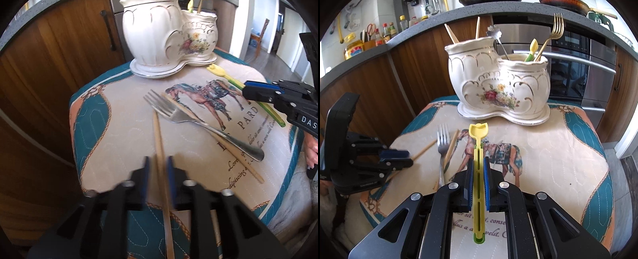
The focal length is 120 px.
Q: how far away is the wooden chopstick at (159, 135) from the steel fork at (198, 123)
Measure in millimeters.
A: 54 mm
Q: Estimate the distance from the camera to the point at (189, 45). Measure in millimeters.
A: 160 mm
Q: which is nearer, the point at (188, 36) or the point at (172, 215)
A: the point at (172, 215)
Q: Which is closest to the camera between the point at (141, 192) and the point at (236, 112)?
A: the point at (141, 192)
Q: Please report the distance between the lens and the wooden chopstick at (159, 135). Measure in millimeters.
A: 148 mm
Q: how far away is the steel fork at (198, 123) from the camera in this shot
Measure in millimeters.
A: 152 mm
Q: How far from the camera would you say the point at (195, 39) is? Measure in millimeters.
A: 151 mm
